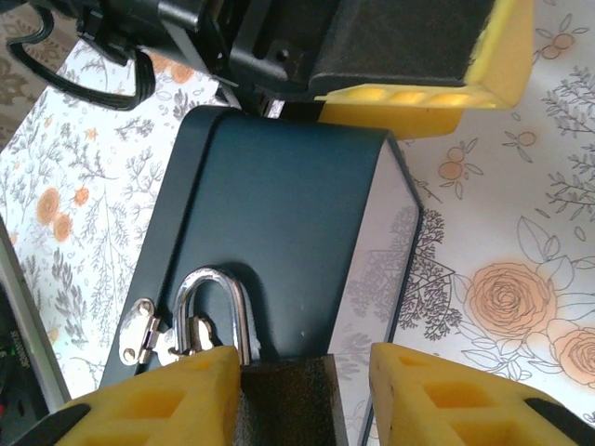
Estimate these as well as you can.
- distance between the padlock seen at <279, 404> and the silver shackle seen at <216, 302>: 47 mm
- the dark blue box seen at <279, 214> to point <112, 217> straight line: 279 mm
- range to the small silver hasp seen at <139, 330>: 123 mm
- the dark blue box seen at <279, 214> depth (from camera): 115 mm
